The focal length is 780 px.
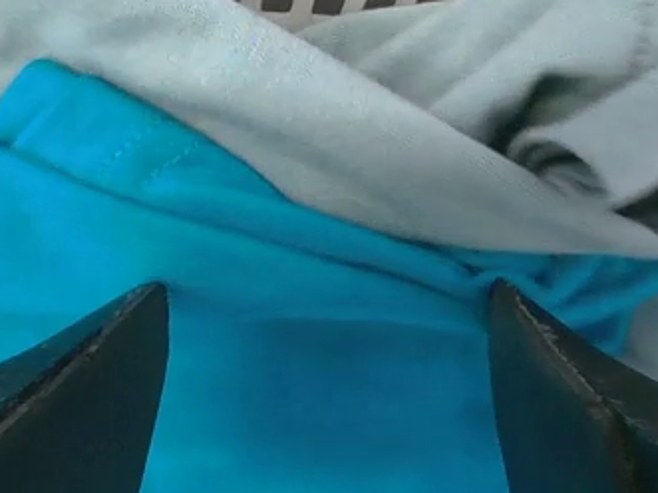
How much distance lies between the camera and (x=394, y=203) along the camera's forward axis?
4.88 inches

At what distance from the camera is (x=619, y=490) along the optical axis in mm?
75

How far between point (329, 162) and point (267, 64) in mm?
18

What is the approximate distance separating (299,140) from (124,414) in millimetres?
51

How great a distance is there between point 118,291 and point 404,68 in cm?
6.8

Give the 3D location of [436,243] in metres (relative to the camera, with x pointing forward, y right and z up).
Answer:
(0.133, 0.018, 0.001)

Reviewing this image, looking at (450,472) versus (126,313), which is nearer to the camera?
(126,313)

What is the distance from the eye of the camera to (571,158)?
0.113 m

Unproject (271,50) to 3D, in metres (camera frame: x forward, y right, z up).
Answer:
(0.112, -0.008, 0.028)

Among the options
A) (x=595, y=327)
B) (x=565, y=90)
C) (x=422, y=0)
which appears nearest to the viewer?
(x=565, y=90)

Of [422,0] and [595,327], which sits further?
[595,327]

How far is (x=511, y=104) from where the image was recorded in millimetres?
112

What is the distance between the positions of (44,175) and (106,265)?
0.79 inches

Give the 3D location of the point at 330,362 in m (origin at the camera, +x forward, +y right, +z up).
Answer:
(0.176, 0.001, -0.026)

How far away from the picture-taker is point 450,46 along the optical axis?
0.390ft

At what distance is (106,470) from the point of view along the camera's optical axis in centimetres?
11.7

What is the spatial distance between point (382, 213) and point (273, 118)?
2.5cm

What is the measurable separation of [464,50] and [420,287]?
1.71 inches

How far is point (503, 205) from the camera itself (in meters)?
0.117

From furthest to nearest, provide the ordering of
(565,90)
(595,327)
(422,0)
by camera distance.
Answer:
(595,327) → (422,0) → (565,90)

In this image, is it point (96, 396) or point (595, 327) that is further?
point (595, 327)

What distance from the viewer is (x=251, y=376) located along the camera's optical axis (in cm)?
17.3

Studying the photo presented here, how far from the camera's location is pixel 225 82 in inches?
4.47
